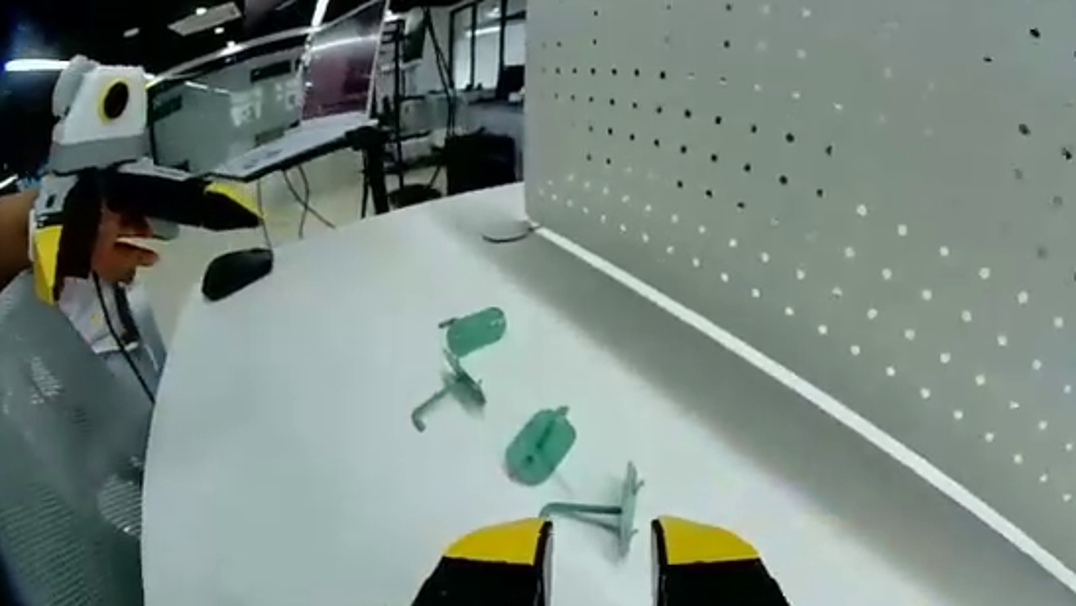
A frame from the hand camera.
| width of the green hooks at (538, 443) in scene | 0.027 m |
| depth of the white table at (280, 490) | 0.159 m |
| true distance the white perforated pegboard at (890, 156) to the green hooks at (538, 443) | 0.233 m |
| the white perforated pegboard at (890, 156) distance from viewpoint | 0.159 m |
